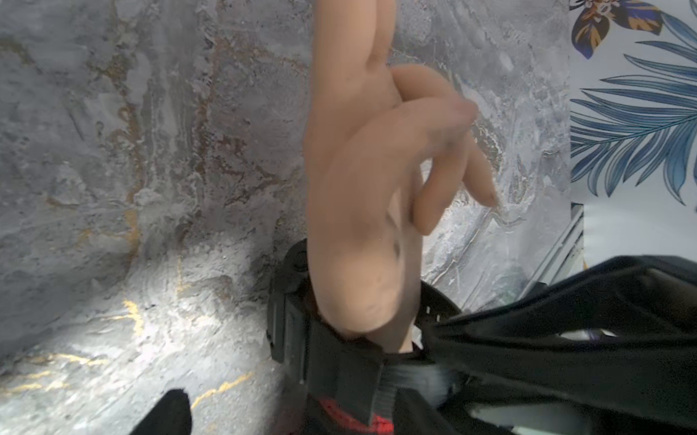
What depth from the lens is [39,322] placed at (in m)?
0.095

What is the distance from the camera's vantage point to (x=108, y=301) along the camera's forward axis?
4.33 inches

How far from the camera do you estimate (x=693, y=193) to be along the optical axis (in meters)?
0.524

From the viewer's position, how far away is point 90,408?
10.8 cm

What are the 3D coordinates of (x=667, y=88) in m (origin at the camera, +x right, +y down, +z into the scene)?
(0.395, -0.152, 0.500)

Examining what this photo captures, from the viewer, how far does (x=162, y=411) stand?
0.076 metres

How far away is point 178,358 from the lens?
0.131 m

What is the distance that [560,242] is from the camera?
0.532 metres

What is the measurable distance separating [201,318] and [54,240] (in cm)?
6.2

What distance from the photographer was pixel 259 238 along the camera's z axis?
15.7cm

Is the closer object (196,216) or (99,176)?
(99,176)

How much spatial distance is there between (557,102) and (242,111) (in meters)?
0.447

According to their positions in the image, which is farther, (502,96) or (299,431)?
(502,96)

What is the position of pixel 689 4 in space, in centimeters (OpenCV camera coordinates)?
(38.9, -23.2, 46.6)

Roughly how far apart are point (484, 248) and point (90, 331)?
32.2cm

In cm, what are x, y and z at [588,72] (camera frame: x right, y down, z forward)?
(32.9, -19.1, 53.8)

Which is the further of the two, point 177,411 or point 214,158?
point 214,158

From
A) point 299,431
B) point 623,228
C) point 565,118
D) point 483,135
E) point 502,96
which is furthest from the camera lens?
point 623,228

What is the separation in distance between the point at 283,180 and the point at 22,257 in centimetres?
10.5

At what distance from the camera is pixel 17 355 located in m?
0.092

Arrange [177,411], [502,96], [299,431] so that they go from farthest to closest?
[502,96], [299,431], [177,411]

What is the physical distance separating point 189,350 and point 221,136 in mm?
87

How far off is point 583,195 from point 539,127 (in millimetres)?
232
